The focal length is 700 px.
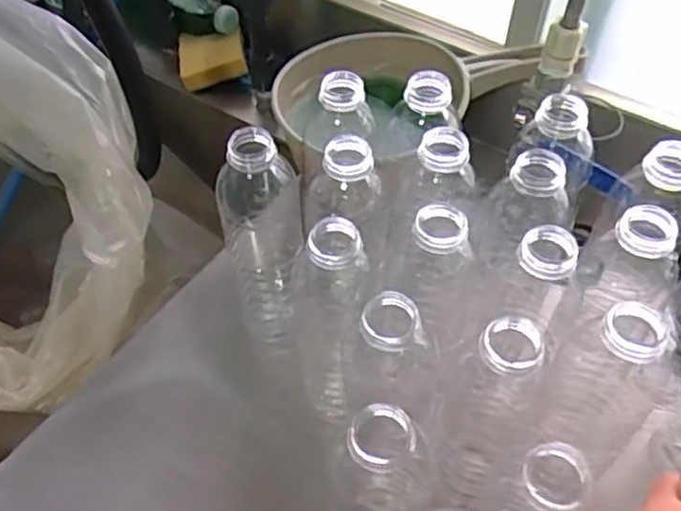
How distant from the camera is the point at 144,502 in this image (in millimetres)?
521

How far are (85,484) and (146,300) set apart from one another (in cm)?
25.1

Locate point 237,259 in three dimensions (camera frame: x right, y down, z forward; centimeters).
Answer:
(-8.7, 0.4, 58.6)

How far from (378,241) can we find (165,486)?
248mm

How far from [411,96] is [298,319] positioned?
0.20 metres

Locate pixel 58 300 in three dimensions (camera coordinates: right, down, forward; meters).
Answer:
(-0.270, 0.043, 0.656)

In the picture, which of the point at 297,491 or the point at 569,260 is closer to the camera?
the point at 569,260

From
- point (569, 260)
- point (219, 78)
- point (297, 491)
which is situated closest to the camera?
point (569, 260)

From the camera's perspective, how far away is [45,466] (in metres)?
0.53

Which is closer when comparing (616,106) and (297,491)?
(297,491)

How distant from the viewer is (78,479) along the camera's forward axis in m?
0.53

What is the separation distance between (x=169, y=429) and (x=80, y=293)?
0.18 m

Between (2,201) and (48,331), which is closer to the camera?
(48,331)

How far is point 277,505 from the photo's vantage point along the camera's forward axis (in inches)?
20.50

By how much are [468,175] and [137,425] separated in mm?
323

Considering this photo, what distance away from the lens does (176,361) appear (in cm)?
59.5

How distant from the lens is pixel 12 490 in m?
0.52

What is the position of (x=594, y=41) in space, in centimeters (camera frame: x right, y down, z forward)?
(25.5, -21.6, 71.8)

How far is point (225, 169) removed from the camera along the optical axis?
0.48 meters

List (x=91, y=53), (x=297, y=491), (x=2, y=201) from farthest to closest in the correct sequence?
(x=2, y=201), (x=91, y=53), (x=297, y=491)

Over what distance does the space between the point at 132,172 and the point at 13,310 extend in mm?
450

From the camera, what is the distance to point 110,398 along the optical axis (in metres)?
0.56

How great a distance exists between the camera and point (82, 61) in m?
0.70
